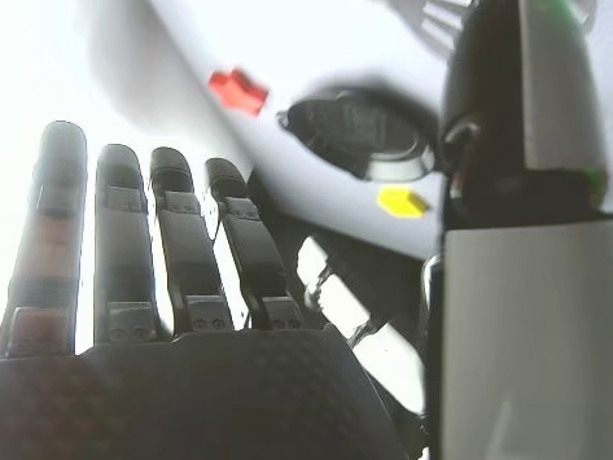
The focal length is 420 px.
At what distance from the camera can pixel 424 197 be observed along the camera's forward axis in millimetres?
540

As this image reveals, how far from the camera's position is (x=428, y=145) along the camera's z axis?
404 mm

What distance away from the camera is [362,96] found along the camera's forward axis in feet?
1.26

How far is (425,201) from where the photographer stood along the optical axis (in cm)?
54.7

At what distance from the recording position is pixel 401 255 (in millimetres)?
831
